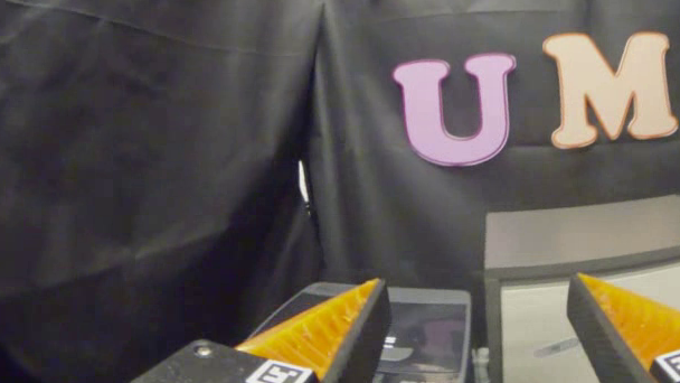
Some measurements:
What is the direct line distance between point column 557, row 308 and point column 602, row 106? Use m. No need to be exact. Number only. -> 0.62
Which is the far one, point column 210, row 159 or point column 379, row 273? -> point column 379, row 273
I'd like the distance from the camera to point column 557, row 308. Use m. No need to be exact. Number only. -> 0.31
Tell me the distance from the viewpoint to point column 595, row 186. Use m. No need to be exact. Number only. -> 0.69
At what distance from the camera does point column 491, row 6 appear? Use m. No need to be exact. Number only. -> 0.71
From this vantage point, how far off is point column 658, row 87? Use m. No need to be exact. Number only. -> 0.57
